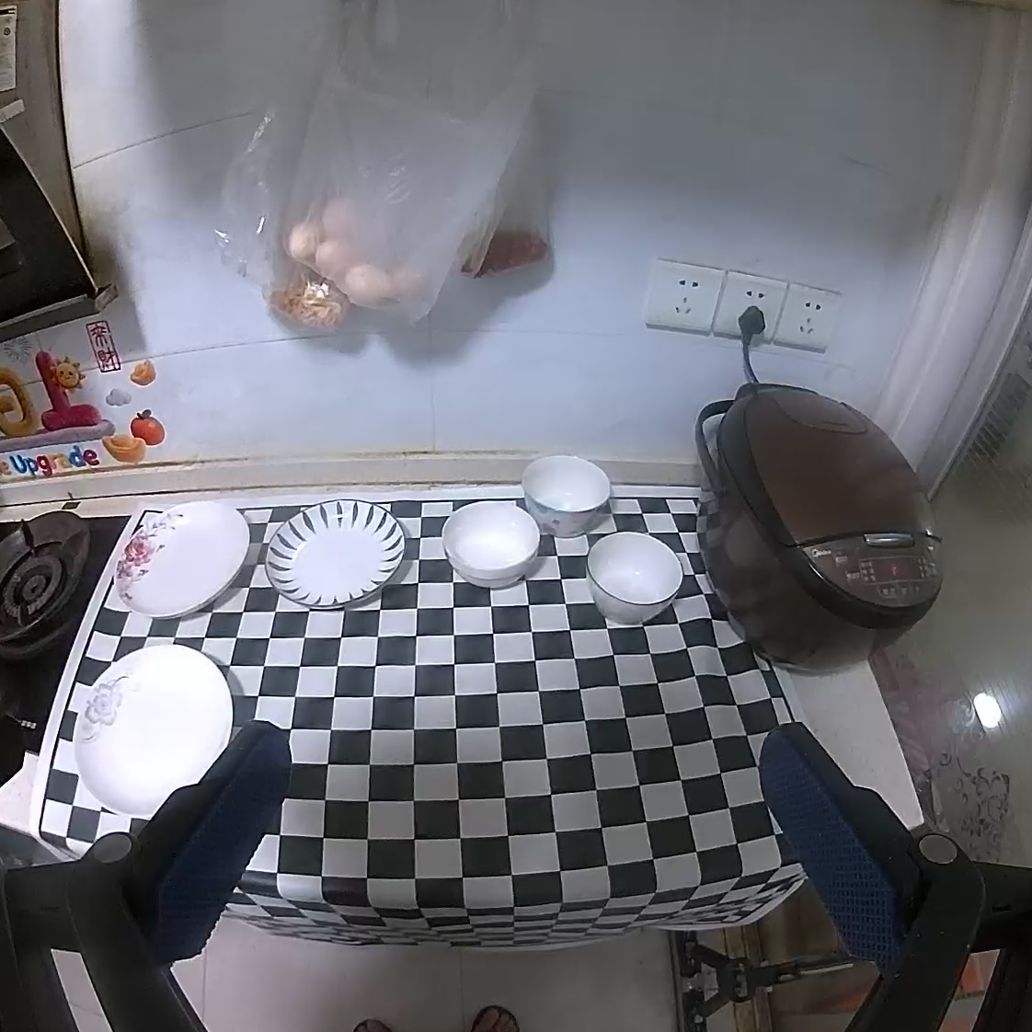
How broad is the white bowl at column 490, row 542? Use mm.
114mm
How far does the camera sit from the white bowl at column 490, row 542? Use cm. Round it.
70cm
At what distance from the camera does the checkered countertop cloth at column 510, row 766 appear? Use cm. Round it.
53cm
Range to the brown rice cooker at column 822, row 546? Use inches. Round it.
19in
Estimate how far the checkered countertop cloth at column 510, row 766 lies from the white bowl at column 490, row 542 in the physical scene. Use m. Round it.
0.28m
